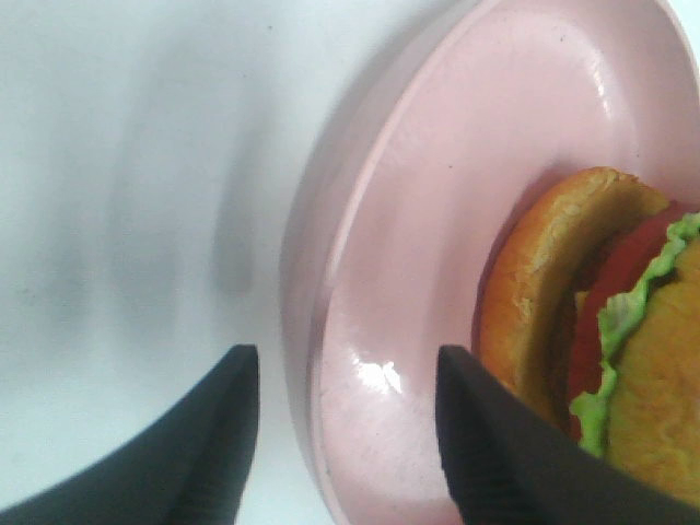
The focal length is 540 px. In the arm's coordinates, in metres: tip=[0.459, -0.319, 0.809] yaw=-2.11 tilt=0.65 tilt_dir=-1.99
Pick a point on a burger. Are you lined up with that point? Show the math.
Burger: pixel (613, 339)
Spot straight below the gripper: (255, 316)
Error right in the picture ≈ 0.083 m
Error up in the picture ≈ -0.008 m
Picture right, in the arm's axes = (cos(yaw), sin(yaw)) = (cos(-2.11), sin(-2.11)) = (-0.513, -0.858)
Picture up, in the arm's axes = (-sin(yaw), cos(yaw)) = (0.858, -0.513)
Move = error right × picture right + error up × picture up = 0.083 × (-0.513, -0.858) + (-0.008) × (0.858, -0.513) = (-0.049, -0.067) m
New position = tip + move = (0.459, -0.319) + (-0.049, -0.067) = (0.410, -0.386) m
Distance to move = √((-0.049)² + (-0.067)²) = 0.083 m
Lined up (within 0.02 m)? 0.083 ≥ 0.02, so no
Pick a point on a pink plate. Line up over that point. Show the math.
Pink plate: pixel (438, 218)
Spot straight below the gripper: (255, 316)
Error right in the picture ≈ 0.065 m
Error up in the picture ≈ 0.020 m
Picture right, in the arm's axes = (cos(yaw), sin(yaw)) = (cos(-2.11), sin(-2.11)) = (-0.513, -0.858)
Picture up, in the arm's axes = (-sin(yaw), cos(yaw)) = (0.858, -0.513)
Move = error right × picture right + error up × picture up = 0.065 × (-0.513, -0.858) + 0.020 × (0.858, -0.513) = (-0.016, -0.066) m
New position = tip + move = (0.459, -0.319) + (-0.016, -0.066) = (0.443, -0.385) m
Distance to move = √((-0.016)² + (-0.066)²) = 0.068 m
Lined up before the move (within 0.02 m)? 0.068 ≥ 0.02, so no
